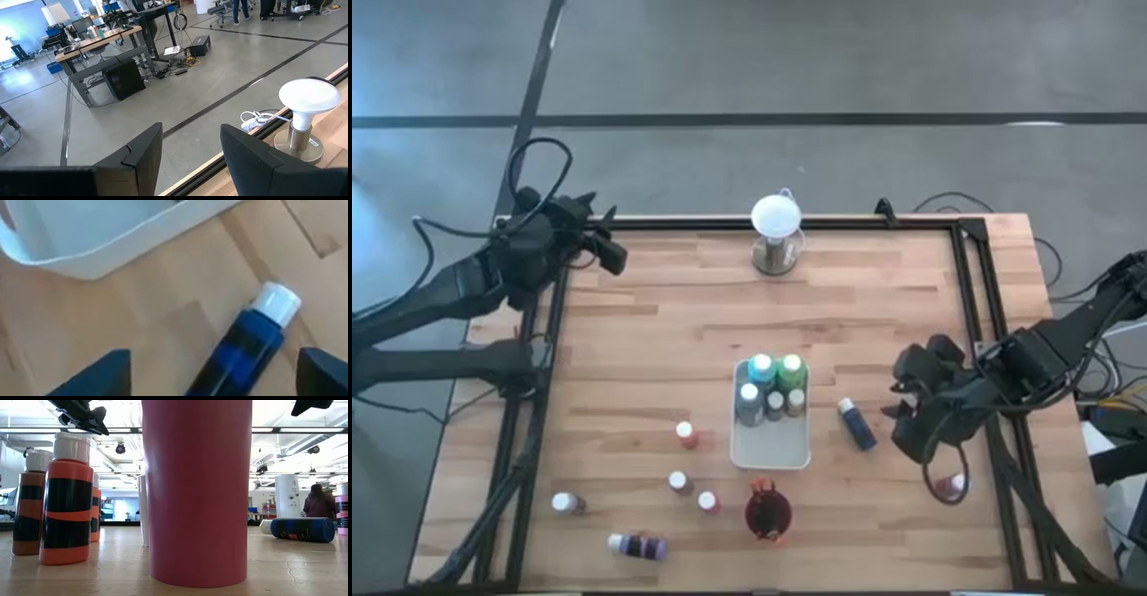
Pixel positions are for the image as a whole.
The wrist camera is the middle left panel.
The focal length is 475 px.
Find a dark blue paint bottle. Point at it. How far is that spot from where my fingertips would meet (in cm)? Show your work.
Where the fingertips would meet: pixel (226, 371), depth ≈ 10.9 cm
Dark blue paint bottle: pixel (235, 364), depth ≈ 28.9 cm
Ahead = object depth - fingertip depth = 28.9 - 10.9 = 18.0 cm
Right of the fingertips ≈ 2.3 cm
Down from the fingertips ≈ 2.6 cm
Distance = √(ahead² + right² + down²) = √(18.0² + 2.3² + 2.6²) = 18.3 cm
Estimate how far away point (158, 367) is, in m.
0.328
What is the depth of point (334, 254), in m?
0.325
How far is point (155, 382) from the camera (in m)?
0.327
